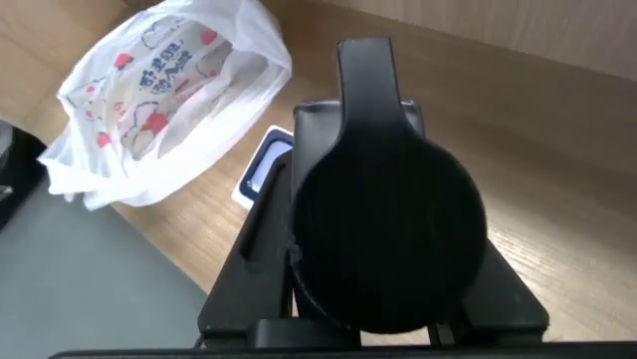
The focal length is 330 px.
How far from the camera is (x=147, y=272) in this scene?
50.80 inches

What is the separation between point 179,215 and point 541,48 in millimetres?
526

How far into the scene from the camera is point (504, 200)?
0.364 meters

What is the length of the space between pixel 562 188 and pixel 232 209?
397 millimetres

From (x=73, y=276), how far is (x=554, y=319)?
5.461 ft

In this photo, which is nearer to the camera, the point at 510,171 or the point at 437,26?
the point at 510,171

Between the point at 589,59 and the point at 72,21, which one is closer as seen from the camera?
the point at 589,59

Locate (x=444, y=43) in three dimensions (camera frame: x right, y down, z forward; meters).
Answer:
(0.187, -0.198, 0.477)

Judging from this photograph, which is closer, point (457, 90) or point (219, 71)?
point (457, 90)

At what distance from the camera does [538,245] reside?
33.6 cm

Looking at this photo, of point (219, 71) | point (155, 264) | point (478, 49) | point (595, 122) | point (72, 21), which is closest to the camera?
point (595, 122)

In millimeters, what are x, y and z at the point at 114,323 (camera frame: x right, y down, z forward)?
(-767, 552, 1231)

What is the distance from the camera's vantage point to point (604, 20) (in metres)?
0.337

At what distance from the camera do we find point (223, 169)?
0.480 metres

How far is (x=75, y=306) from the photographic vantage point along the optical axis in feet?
4.276

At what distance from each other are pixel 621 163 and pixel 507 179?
0.375 feet

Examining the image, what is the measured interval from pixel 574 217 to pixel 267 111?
0.411 m

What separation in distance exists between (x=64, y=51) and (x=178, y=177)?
0.510 metres

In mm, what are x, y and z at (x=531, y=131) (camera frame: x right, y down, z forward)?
(258, -56, 390)

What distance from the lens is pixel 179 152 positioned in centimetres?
50.6

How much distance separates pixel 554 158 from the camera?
0.369 meters

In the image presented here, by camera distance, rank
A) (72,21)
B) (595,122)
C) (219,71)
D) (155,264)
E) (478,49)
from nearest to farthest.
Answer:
1. (595,122)
2. (478,49)
3. (219,71)
4. (72,21)
5. (155,264)

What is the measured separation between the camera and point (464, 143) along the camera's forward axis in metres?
0.404
